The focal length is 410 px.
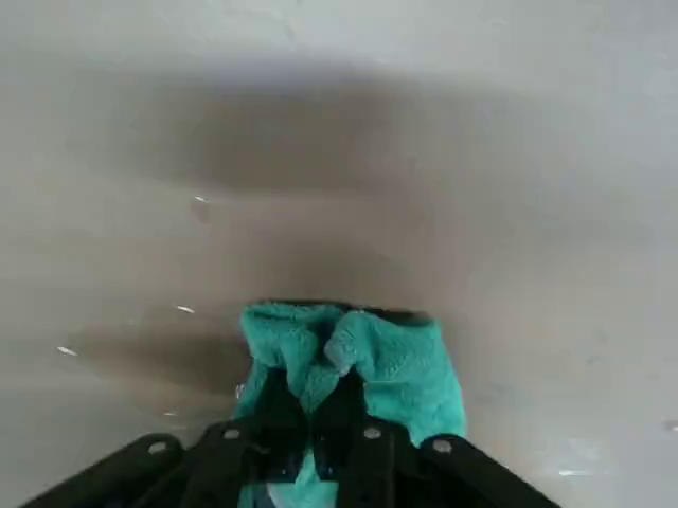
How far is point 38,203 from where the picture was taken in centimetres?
14.1

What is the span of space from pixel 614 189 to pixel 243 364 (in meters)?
0.163

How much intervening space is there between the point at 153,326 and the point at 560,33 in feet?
0.591

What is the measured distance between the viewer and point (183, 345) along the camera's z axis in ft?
0.559

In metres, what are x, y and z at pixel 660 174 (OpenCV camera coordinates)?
(0.118, -0.031, 0.151)

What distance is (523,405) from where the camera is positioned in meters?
0.198

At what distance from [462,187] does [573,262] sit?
0.196 ft

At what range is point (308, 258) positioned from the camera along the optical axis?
6.17 inches

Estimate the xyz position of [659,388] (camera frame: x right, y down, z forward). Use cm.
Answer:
(15.6, 6.4, 19.9)

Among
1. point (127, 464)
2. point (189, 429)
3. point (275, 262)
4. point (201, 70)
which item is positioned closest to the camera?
point (127, 464)

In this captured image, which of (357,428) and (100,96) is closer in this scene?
(357,428)

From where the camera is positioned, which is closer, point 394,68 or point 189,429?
point 394,68

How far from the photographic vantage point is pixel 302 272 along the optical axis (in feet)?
0.522

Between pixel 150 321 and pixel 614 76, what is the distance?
191 millimetres

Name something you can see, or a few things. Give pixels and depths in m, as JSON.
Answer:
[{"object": "cloth", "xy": [364, 355], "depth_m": 0.142}]

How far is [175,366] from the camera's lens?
0.574ft

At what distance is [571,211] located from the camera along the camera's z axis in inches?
6.11

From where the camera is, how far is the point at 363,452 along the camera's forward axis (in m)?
0.093
